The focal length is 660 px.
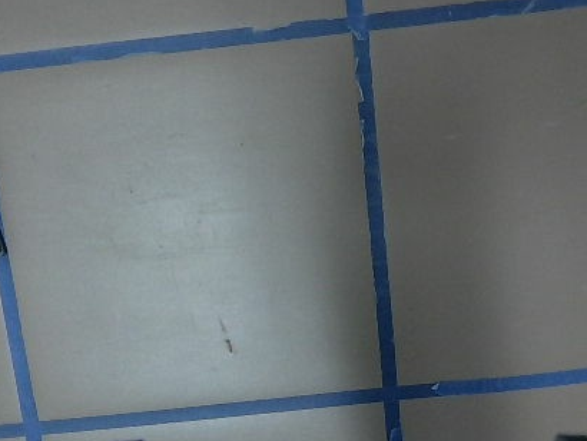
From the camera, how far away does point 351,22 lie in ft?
1.317

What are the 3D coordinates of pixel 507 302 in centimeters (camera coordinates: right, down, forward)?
(13.9, 5.4, 43.2)

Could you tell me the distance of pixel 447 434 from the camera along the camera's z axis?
449 millimetres

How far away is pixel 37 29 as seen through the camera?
40.3 cm

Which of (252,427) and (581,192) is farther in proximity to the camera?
(252,427)

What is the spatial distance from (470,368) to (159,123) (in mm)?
257

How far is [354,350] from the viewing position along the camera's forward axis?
43.9cm

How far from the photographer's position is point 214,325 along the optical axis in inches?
17.18

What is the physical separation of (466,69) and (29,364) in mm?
340

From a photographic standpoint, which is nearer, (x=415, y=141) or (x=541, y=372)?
(x=415, y=141)

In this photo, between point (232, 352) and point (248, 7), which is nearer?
point (248, 7)

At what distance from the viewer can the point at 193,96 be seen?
410 mm

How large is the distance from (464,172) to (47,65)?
26.7 centimetres

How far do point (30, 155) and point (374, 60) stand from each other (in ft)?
0.729

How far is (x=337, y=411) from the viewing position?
447 millimetres

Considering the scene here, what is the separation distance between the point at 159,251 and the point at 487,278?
0.212 meters

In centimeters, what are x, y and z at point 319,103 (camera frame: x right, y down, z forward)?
(1.6, -7.2, 41.0)

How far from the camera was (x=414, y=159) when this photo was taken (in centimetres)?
41.6

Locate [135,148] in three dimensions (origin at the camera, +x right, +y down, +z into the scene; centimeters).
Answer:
(-9.9, -4.5, 41.6)

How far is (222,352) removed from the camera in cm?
44.0

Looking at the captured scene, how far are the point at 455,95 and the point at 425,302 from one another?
0.134m
